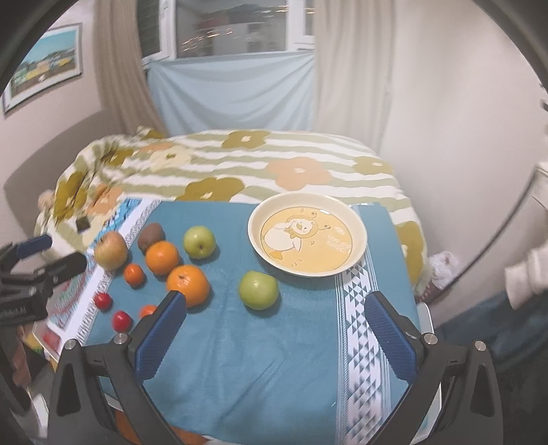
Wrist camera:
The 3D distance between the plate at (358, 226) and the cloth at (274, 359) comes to 259 millimeters.
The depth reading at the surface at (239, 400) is 190 millimeters.
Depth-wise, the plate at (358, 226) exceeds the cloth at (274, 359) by 125 millimeters.
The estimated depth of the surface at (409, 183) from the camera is 970 millimeters.
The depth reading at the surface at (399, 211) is 678 millimeters.
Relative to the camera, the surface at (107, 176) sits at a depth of 861 millimeters.
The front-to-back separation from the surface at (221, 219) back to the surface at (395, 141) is 658 millimeters.
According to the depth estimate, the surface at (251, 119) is 1449 millimeters from the camera.
